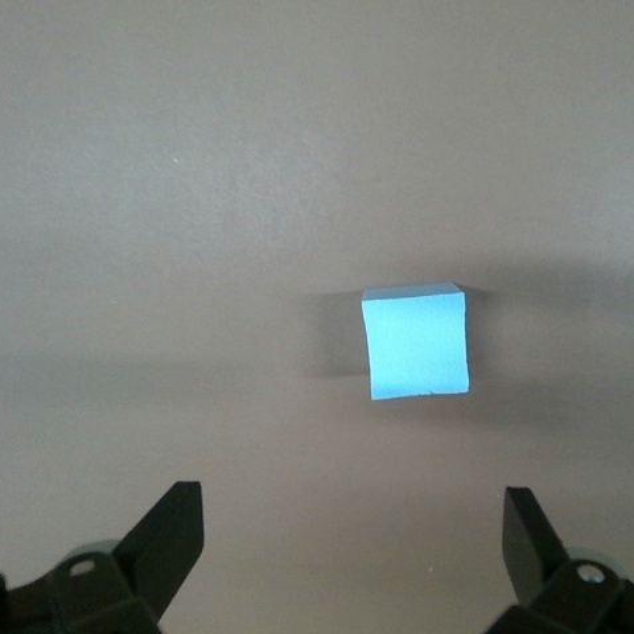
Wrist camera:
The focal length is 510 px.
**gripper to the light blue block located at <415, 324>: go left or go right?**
right

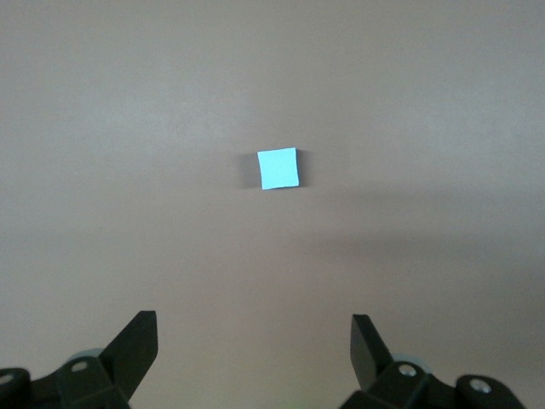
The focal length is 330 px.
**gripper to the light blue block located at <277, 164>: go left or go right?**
right

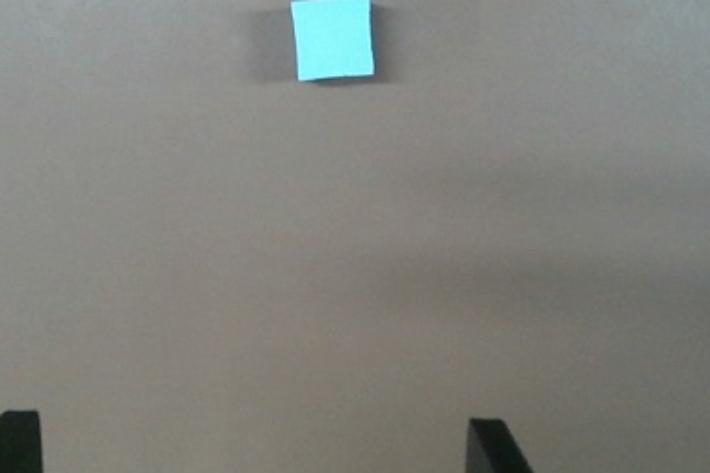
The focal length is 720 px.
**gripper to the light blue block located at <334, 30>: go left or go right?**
right

